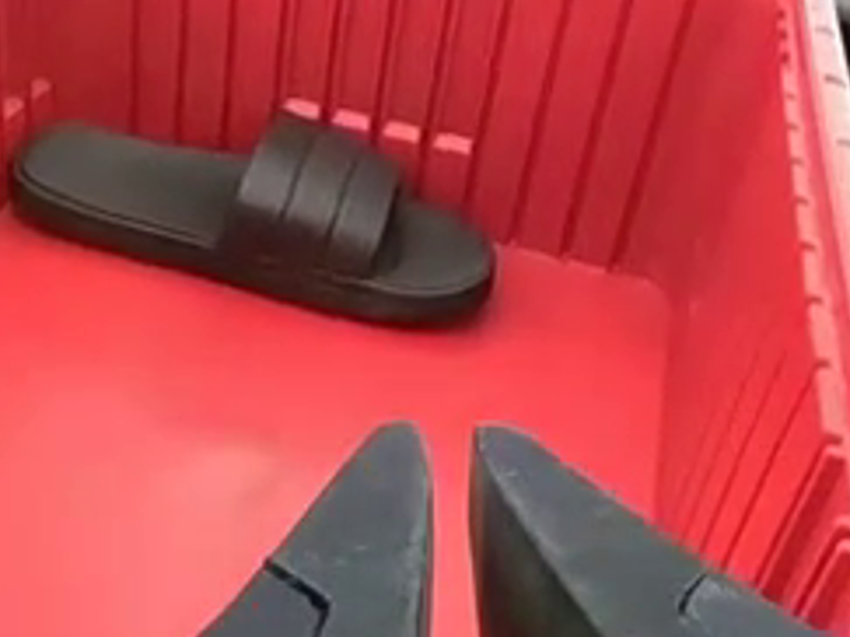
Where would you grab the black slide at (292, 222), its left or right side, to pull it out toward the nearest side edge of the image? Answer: left
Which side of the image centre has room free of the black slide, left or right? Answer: right
